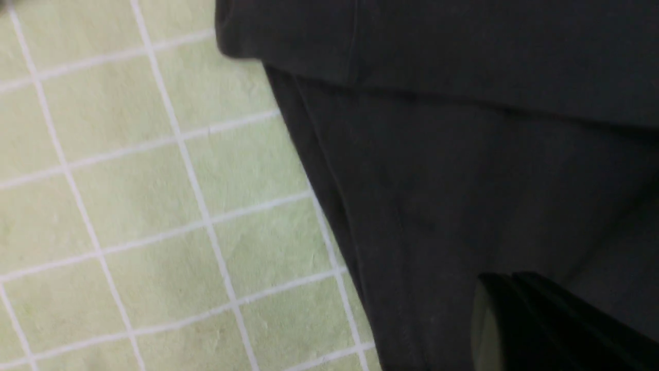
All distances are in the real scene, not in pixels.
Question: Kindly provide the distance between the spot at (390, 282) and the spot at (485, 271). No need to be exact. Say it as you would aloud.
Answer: Forty-four millimetres

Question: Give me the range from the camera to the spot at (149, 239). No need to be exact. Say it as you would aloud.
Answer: Two hundred two millimetres

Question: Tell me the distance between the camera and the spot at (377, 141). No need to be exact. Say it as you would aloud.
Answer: Two hundred four millimetres

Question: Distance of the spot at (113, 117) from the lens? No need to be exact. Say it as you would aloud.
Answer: One hundred ninety-four millimetres

